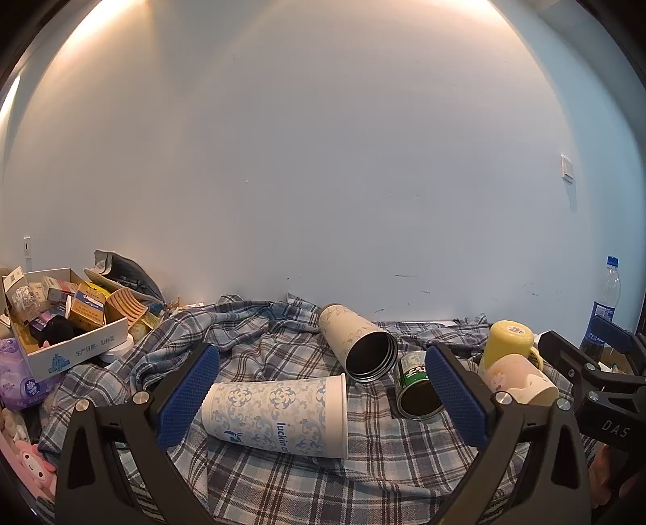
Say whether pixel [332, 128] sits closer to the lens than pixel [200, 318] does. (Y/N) N
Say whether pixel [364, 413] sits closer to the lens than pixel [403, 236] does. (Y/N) Y
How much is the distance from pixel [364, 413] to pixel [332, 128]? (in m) 0.519 meters
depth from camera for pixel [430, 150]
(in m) 0.483 meters
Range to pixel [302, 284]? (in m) 0.536 meters
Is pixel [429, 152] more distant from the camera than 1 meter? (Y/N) N
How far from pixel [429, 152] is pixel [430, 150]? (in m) 0.007 meters
